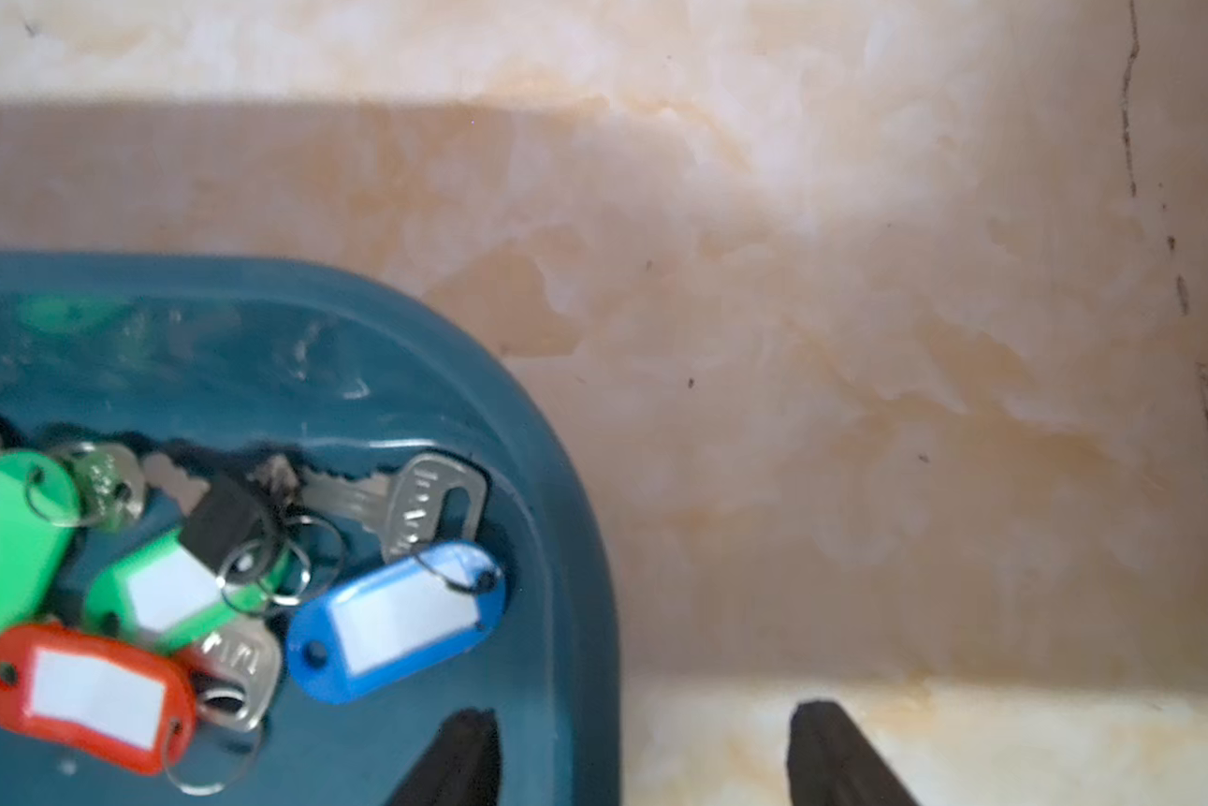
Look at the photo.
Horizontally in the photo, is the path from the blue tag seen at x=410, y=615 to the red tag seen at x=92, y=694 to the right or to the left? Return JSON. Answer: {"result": "left"}
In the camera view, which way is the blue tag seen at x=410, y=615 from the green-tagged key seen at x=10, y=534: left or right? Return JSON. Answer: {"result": "right"}
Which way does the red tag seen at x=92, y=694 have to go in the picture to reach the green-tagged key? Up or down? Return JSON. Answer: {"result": "up"}
